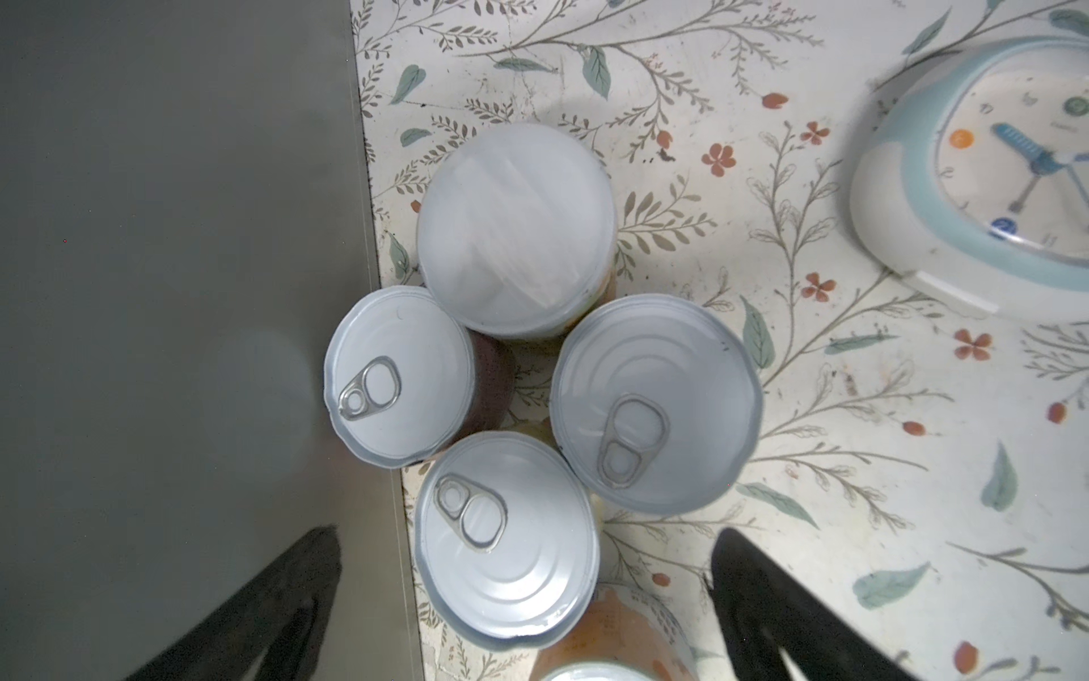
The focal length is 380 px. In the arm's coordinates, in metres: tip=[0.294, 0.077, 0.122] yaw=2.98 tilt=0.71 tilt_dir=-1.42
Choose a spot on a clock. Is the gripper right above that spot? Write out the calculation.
Clock: at (970, 197)
Spot straight below the gripper: (556, 502)
Error right in the picture ≈ 0.165 m
Error up in the picture ≈ 0.109 m
Picture right, in the arm's axes = (cos(yaw), sin(yaw)) = (cos(2.98), sin(2.98)) = (-0.987, 0.161)
Picture up, in the arm's axes = (-sin(yaw), cos(yaw)) = (-0.161, -0.987)
Move = error right × picture right + error up × picture up = 0.165 × (-0.987, 0.161) + 0.109 × (-0.161, -0.987) = (-0.180, -0.081) m
Goal = tip + move = (0.294, 0.077) + (-0.180, -0.081) = (0.114, -0.004) m
Distance to move = √((-0.180)² + (-0.081)²) = 0.197 m
Lined up (within 0.02 m)? 0.197 ≥ 0.02, so no
